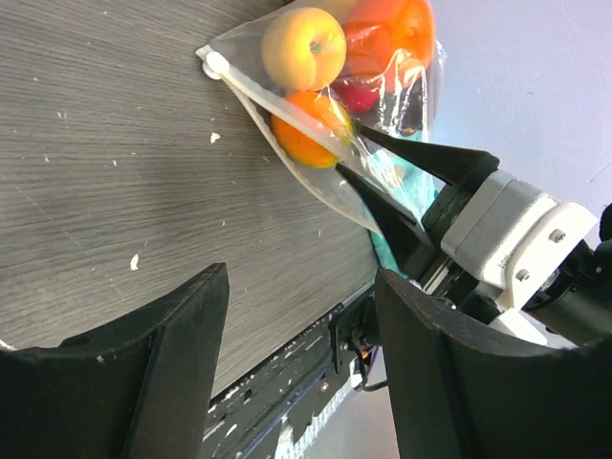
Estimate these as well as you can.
Report the depth difference of pixel column 410, row 404 with respect to pixel column 99, row 342. Round it. Answer in a sentence. The distance from the camera to pixel column 410, row 404 exceeds that to pixel column 99, row 342 by 3 centimeters.
Which object lies further away from the lens, pixel column 106, row 171 or pixel column 28, row 333? Answer in a sentence. As for pixel column 106, row 171 and pixel column 28, row 333, the farther away is pixel column 106, row 171.
Can you tell how far pixel column 169, row 125 is from the camera? Round it. Answer in a sentence. Pixel column 169, row 125 is at a depth of 24 centimeters.
